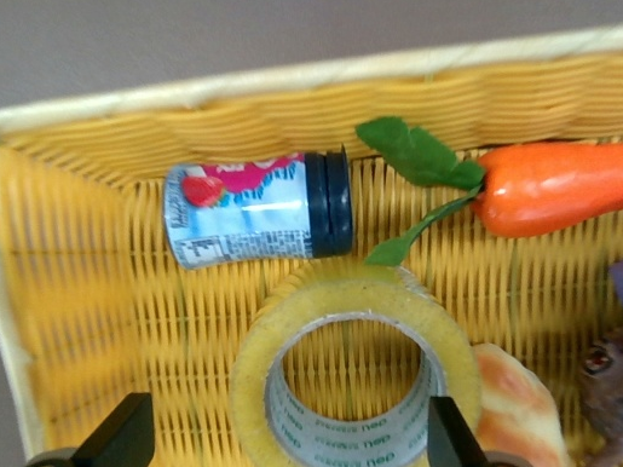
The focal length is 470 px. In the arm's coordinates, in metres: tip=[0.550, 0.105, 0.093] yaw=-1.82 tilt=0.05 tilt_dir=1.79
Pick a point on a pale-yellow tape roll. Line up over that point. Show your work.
Pale-yellow tape roll: pixel (367, 465)
Where the gripper would land: (312, 324)
Offset right in the image ≈ 0.027 m
Offset up in the image ≈ -0.057 m
Image right, in the arm's axes = (cos(yaw), sin(yaw)) = (cos(-1.82), sin(-1.82)) = (-0.247, -0.969)
Image up, in the arm's axes = (-sin(yaw), cos(yaw)) = (0.969, -0.247)
Move = offset right × image right + offset up × image up = 0.027 × (-0.247, -0.969) + (-0.057) × (0.969, -0.247) = (-0.062, -0.012) m
New position = tip + move = (0.550, 0.105) + (-0.062, -0.012) = (0.488, 0.093) m
Length of the move = √((-0.062)² + (-0.012)²) = 0.063 m
Already lined up (within 0.02 m)? 0.063 ≥ 0.02, so no
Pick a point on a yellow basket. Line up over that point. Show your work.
Yellow basket: pixel (98, 316)
Where the gripper would land: (312, 324)
Offset right in the image ≈ -0.107 m
Offset up in the image ≈ 0.011 m
Image right, in the arm's axes = (cos(yaw), sin(yaw)) = (cos(-1.82), sin(-1.82)) = (-0.247, -0.969)
Image up, in the arm's axes = (-sin(yaw), cos(yaw)) = (0.969, -0.247)
Move = offset right × image right + offset up × image up = -0.107 × (-0.247, -0.969) + 0.011 × (0.969, -0.247) = (0.037, 0.101) m
New position = tip + move = (0.550, 0.105) + (0.037, 0.101) = (0.587, 0.206) m
Length of the move = √(0.037² + 0.101²) = 0.108 m
Already lined up (within 0.02 m)? 0.108 ≥ 0.02, so no
